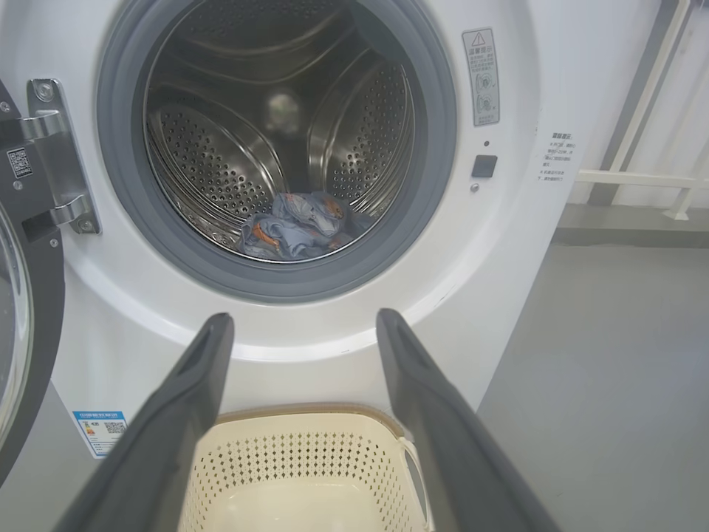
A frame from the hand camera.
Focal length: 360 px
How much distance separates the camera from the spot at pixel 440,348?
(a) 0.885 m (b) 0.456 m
(b) 0.456 m
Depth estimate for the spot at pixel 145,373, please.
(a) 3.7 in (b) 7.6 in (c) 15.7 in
(c) 15.7 in
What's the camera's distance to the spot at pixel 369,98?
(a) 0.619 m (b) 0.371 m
(a) 0.619 m
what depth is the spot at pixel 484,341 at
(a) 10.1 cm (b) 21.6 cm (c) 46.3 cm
(c) 46.3 cm
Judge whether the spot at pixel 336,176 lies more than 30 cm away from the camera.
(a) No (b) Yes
(b) Yes
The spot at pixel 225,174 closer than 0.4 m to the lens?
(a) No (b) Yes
(a) No
